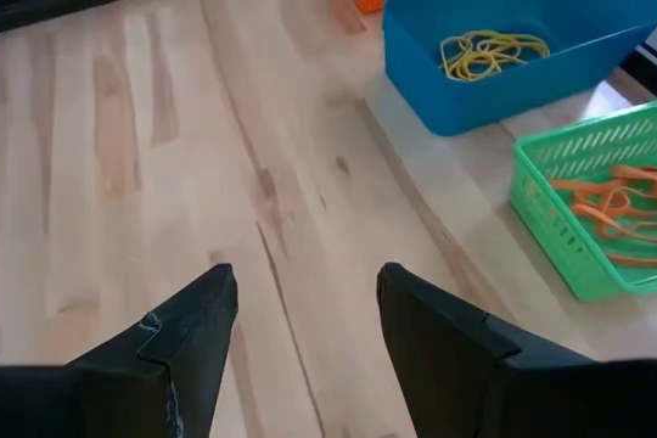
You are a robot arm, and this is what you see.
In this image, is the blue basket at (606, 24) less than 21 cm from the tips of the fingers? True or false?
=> false
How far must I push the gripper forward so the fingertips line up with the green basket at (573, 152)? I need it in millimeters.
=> ~179 mm
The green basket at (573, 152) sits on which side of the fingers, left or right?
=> right
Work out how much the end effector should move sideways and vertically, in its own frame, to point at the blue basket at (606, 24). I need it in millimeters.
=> 273 mm right, 90 mm up
